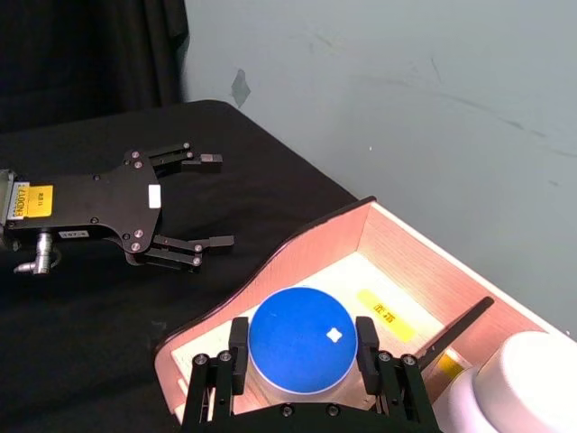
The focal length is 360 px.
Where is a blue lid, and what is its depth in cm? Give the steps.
Position in the image: (301, 334)
Endpoints: (249, 340), (356, 340)
Apparent span = 356 - 249 = 107 px
Actual span ≈ 4.6 cm
Distance from the camera = focal length × actual span / apparent span = 360 × 4.6 / 107 = 15.5 cm
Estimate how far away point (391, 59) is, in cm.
40.5
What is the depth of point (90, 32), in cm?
75.1
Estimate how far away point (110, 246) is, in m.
0.405
